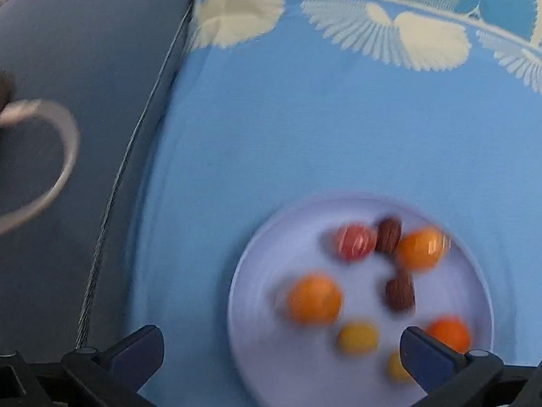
- width across the wrapped red fruit at (354, 241): 3.3 centimetres
- distance the lavender plate at (246, 286) to the wrapped red fruit at (354, 241): 8.6 centimetres
